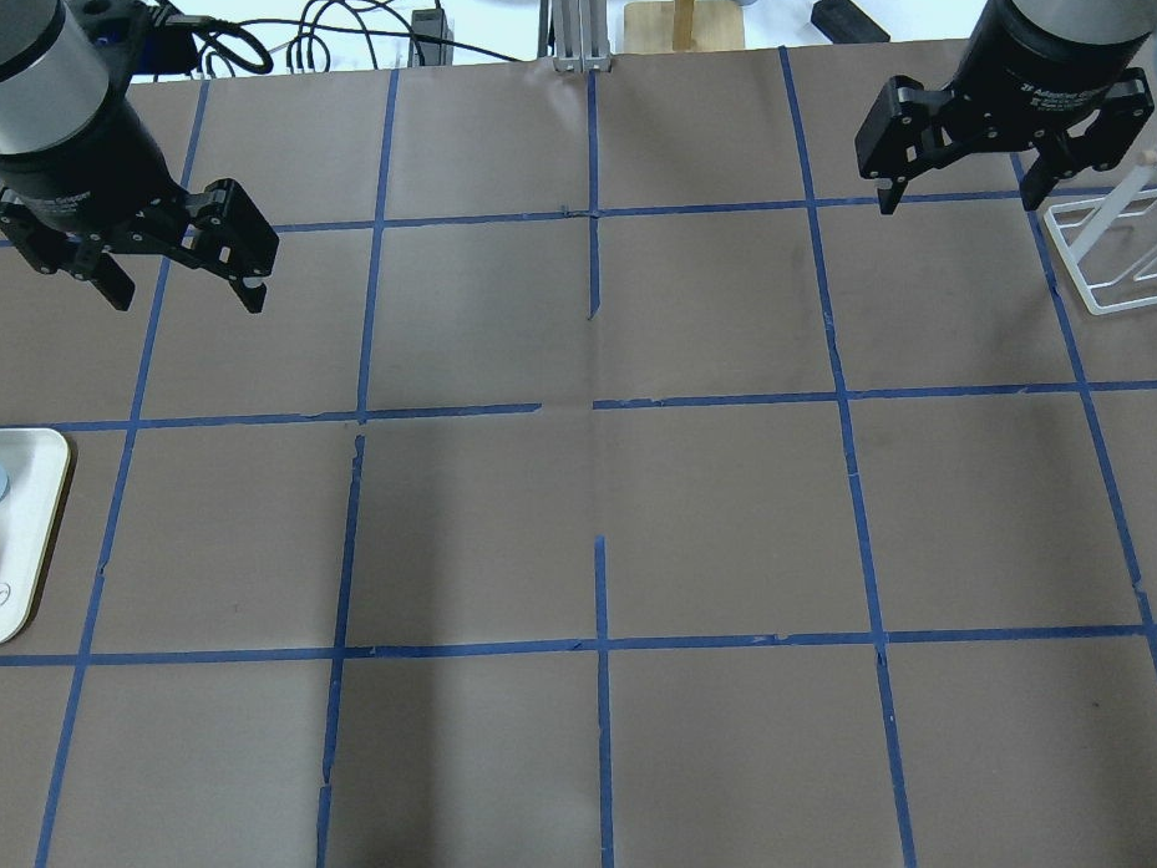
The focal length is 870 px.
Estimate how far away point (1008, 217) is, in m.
0.95
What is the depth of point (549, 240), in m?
0.97
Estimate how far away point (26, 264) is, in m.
1.00
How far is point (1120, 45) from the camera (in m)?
0.41
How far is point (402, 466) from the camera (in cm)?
86.9
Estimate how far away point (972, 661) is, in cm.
76.3
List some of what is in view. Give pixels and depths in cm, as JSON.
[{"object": "black power adapter", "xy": [835, 15], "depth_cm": 116.0}, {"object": "white wire cup rack", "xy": [1127, 249], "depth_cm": 91.5}, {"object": "cream plastic tray", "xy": [5, 544], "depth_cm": 85.7}, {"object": "aluminium frame post", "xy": [580, 36], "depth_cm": 101.8}, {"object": "wooden mug tree stand", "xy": [684, 24], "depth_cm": 114.9}]
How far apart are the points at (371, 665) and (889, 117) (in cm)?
61.5
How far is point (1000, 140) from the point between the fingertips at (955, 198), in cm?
7.7
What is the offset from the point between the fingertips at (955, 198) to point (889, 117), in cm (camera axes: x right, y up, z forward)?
-7.4, 2.4, -8.5
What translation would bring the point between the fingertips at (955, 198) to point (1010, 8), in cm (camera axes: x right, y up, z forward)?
-3.8, 5.5, -14.8
